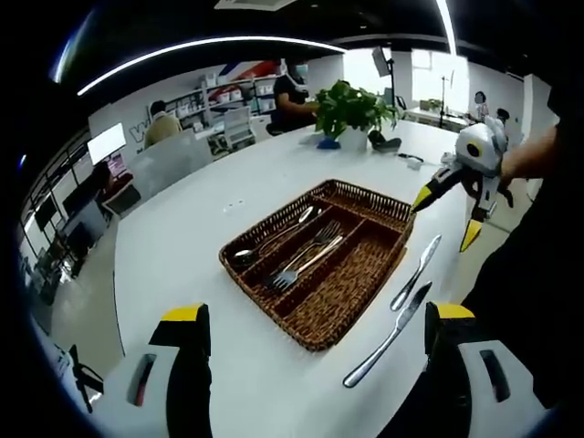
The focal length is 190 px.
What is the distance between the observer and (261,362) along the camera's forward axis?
222mm

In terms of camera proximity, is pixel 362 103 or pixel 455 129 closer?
pixel 362 103

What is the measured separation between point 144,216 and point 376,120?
106.4 centimetres

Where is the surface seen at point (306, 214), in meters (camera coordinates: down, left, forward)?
(-0.022, 0.009, 0.440)

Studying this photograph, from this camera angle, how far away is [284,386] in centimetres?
19.6

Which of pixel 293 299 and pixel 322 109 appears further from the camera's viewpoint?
pixel 322 109

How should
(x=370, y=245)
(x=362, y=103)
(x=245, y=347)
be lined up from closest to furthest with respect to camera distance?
(x=245, y=347) < (x=370, y=245) < (x=362, y=103)

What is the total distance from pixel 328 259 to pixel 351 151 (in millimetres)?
679

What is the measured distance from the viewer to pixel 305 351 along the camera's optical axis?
23.3 centimetres

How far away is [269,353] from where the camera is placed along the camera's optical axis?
23.2cm

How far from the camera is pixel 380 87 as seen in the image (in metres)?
3.967

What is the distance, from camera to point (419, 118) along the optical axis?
2.631 meters

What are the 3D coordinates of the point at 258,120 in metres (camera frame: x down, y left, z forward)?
(-1.590, 0.789, 2.589)

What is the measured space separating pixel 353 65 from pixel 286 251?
5.977 meters

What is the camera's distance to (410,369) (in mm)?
185

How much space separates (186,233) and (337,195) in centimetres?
44.7

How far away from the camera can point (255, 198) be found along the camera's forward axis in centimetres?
57.7

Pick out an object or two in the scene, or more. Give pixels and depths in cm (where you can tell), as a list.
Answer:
- wicker tray (316, 259)
- counter (182, 247): 43.0 cm
